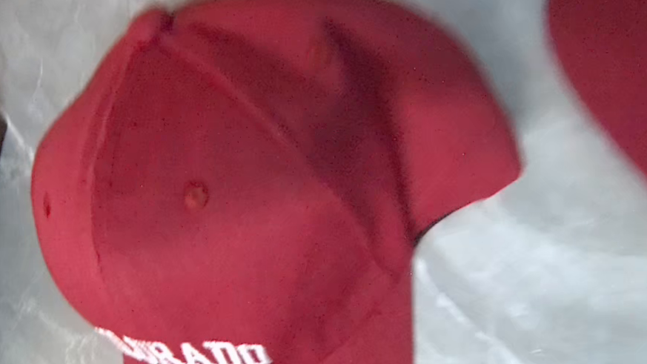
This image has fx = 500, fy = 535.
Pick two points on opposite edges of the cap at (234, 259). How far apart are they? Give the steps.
Physical size: about 16.0 cm
Edge pixels: (33, 178), (411, 330)
Apparent size = sqrt((411 - 33)^2 + (330 - 178)^2) = 407 px
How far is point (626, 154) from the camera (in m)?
0.192
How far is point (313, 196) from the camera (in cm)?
16.1
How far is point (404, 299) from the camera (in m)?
0.221
